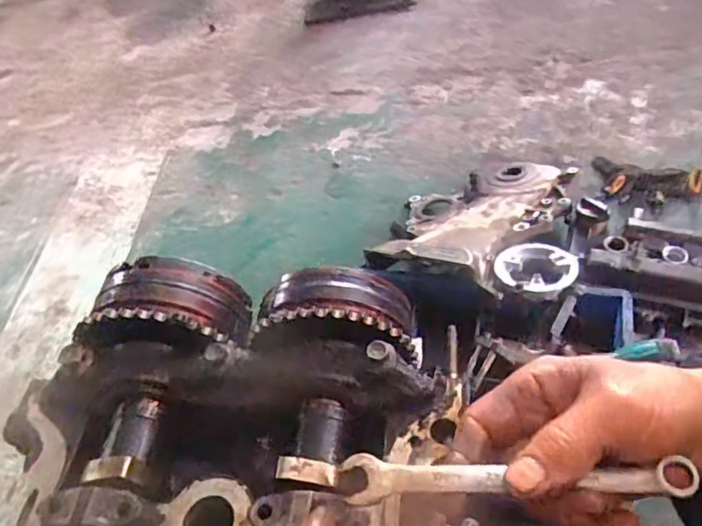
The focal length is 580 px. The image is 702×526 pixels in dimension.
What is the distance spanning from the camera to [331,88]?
1467 millimetres

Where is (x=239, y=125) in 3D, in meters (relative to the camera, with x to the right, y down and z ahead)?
(-0.272, -0.343, 1.461)

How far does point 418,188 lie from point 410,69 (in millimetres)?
461

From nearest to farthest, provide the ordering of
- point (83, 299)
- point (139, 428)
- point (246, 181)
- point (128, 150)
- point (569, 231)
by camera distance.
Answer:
point (139, 428), point (569, 231), point (83, 299), point (246, 181), point (128, 150)

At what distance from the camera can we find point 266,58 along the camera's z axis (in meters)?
1.625

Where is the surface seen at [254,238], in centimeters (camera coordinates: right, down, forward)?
(-18.8, -4.9, 116.9)

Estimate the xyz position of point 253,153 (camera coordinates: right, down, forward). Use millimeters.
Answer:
(-225, -258, 1374)

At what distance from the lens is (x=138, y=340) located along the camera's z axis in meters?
0.309

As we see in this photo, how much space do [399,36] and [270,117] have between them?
485 millimetres

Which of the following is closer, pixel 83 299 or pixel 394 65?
pixel 83 299

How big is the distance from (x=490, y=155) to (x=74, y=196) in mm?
964

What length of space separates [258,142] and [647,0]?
118.9cm

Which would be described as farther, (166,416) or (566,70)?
(566,70)

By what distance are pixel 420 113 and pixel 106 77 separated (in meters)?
0.952

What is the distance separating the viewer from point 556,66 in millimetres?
1348

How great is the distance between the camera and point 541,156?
1.194 m

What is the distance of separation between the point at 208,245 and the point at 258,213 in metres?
0.117

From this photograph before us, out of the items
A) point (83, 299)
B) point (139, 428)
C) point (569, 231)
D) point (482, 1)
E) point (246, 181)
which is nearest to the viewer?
point (139, 428)

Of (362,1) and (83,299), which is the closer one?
(83,299)

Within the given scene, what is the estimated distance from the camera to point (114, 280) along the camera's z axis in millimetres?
328

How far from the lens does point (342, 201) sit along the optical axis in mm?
1230

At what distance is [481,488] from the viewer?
9.61 inches

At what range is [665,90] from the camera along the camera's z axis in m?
1.302
